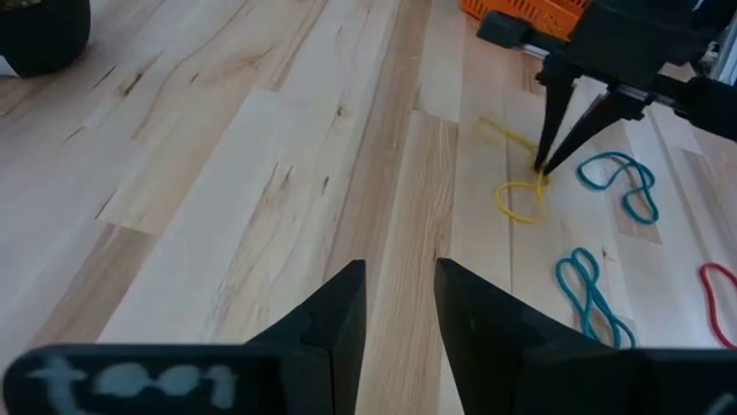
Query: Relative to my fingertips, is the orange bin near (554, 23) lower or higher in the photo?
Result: higher
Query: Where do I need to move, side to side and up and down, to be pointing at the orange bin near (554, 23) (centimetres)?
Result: 18.5 cm to the right, then 10.9 cm up
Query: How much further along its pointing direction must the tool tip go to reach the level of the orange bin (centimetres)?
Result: 34.4 cm
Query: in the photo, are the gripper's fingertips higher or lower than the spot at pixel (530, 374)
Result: higher
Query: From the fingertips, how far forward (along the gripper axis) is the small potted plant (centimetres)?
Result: 16.4 cm
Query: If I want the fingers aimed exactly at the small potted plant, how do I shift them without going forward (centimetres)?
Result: 21.8 cm to the left, then 8.6 cm up
